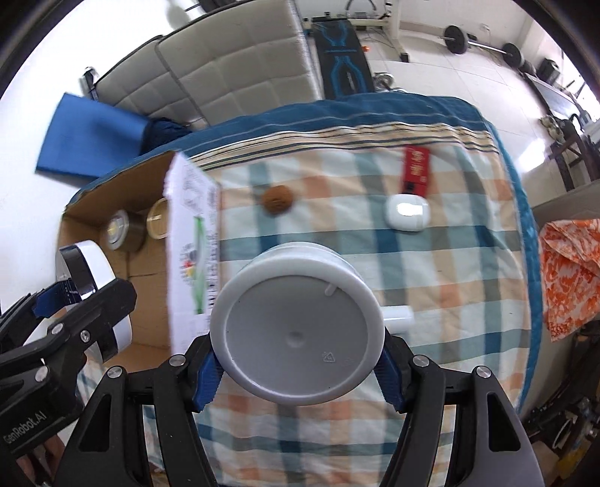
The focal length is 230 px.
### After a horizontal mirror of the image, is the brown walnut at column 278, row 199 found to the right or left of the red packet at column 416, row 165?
right

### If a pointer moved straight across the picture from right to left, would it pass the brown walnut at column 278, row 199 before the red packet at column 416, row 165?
no

